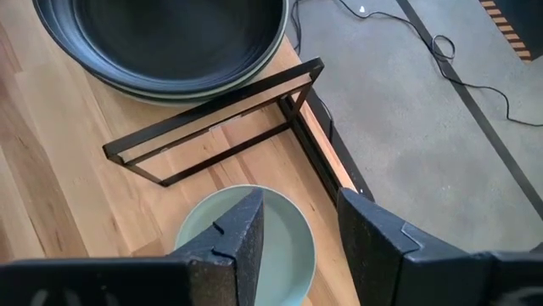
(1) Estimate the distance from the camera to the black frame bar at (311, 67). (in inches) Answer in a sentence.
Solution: The black frame bar at (311, 67) has a depth from the camera of 10.5 inches.
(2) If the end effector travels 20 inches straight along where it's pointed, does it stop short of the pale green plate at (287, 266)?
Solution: No
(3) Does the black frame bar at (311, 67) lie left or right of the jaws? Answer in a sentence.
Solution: Measured against the claw, the black frame bar at (311, 67) lies right.
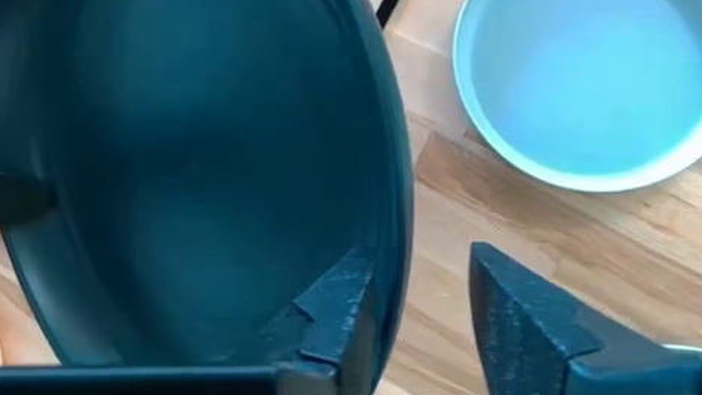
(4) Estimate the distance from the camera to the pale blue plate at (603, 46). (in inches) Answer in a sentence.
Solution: The pale blue plate at (603, 46) has a depth from the camera of 13.1 inches.
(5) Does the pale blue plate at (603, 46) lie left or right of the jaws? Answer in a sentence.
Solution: Measured against the claw, the pale blue plate at (603, 46) lies right.
